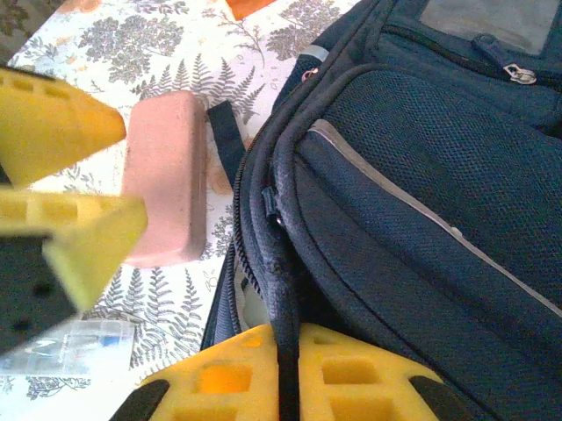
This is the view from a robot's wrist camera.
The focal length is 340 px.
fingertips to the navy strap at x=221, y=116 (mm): 275
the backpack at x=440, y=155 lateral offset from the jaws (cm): right by 6.3
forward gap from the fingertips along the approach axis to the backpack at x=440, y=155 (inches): 2.6
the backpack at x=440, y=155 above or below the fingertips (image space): above
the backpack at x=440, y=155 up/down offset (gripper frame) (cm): up by 3.3
